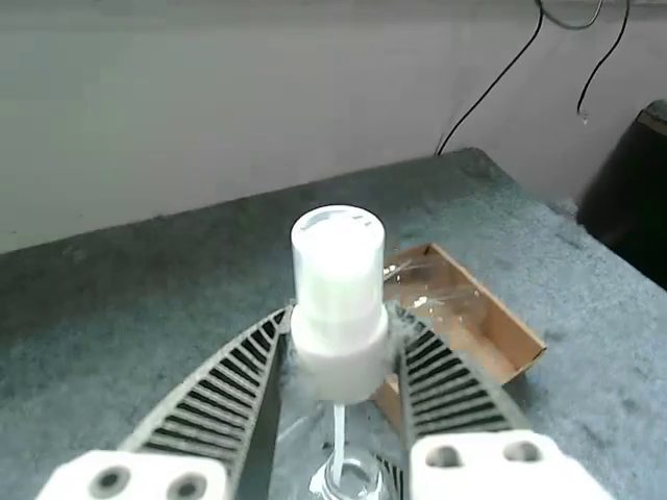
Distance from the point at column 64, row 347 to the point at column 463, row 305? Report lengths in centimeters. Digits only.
35.7
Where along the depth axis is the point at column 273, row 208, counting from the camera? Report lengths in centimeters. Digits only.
55.8
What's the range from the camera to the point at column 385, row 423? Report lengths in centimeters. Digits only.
38.2
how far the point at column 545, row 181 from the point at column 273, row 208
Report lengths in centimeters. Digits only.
68.9
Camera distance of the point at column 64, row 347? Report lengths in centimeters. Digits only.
38.7
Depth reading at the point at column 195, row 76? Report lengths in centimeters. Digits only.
42.9
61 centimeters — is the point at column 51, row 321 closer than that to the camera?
Yes.
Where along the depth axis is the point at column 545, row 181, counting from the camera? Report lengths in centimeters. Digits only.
100.0
